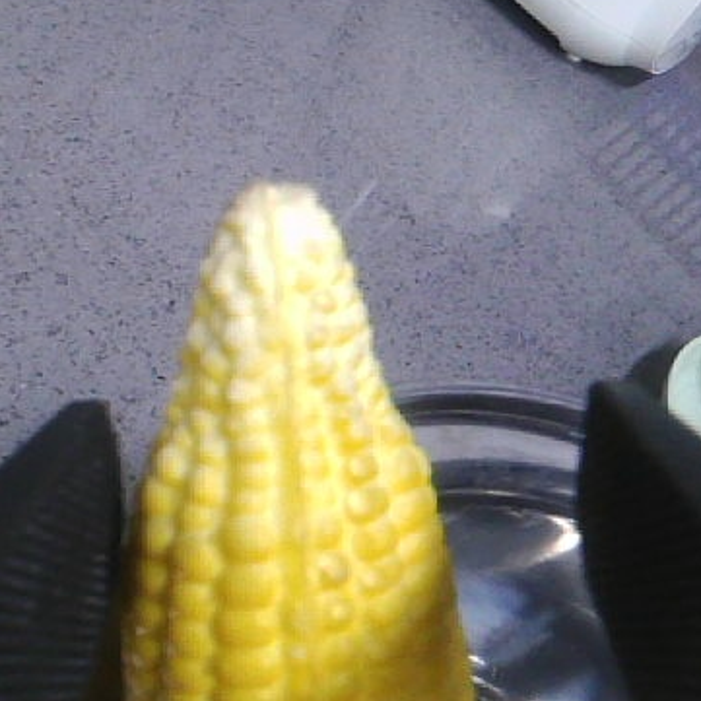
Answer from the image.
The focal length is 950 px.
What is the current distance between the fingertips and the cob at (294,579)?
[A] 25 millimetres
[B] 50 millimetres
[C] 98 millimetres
A
